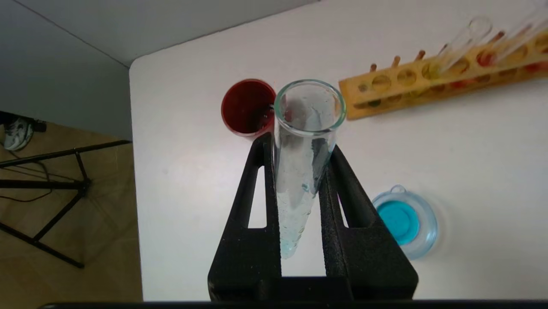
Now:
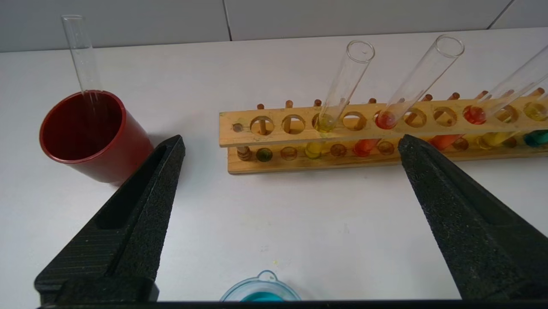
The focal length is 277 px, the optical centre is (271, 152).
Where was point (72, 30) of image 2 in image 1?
[194, 27]
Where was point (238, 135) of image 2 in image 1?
[364, 94]
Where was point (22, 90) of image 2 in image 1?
[170, 83]
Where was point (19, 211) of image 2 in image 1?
[206, 170]
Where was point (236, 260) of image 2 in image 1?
[367, 181]
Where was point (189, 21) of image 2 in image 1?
out of view
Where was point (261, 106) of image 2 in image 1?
[374, 66]
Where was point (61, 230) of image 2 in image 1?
[238, 178]
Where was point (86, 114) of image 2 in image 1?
[240, 97]
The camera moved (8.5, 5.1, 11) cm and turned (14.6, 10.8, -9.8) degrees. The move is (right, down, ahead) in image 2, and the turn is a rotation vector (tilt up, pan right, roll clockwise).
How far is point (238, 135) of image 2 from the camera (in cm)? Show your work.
Match in image 1: (364, 94)
Lens distortion: small
Corrected for the turn = (364, 94) rotated by (-14.6, -10.8, 9.8) degrees = (310, 178)
Disparity in x = 310 − 238 = 72 px
Pixels from centre = 310 − 271 = 39 px
Depth = (focal length × move right − pixels from centre × move ahead) / disparity = (277 × 8.5 − 39 × 11) / 72 = (2354.5 − 429) / 72 = 1925.5 / 72 = 26.7 cm
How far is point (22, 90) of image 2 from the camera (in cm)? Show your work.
Match in image 1: (170, 83)
Lens distortion: small
Corrected for the turn = (170, 83) rotated by (-14.6, -10.8, 9.8) degrees = (120, 131)
Disparity in x = 120 − 22 = 98 px
Pixels from centre = 120 − 271 = -151 px
Depth = (focal length × move right − pixels from centre × move ahead) / disparity = (277 × 8.5 − (-151) × 11) / 98 = (2354.5 − (-1661)) / 98 = 4015.5 / 98 = 41.0 cm
